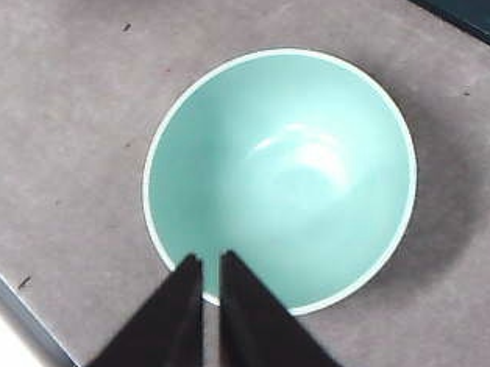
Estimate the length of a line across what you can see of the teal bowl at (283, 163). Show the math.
Real span ~ 11.8 cm
Opposite edges: (147, 161), (414, 197)
Apparent span = sqrt((414 - 147)**2 + (197 - 161)**2) = 269 px
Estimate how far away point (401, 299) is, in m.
0.321
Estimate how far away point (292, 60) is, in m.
0.327
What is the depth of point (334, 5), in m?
0.390
